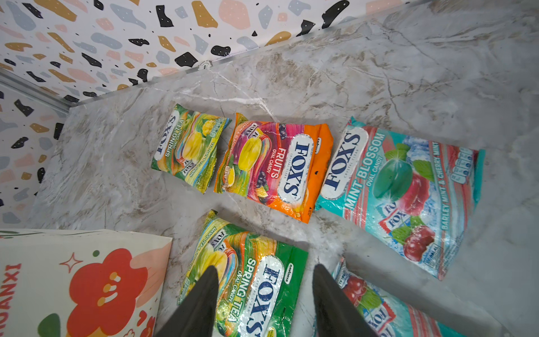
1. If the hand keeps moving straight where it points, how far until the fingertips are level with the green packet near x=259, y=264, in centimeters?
Roughly 10.7 cm.
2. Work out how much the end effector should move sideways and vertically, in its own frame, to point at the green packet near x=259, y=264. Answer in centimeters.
0.6 cm left, 13.3 cm down.
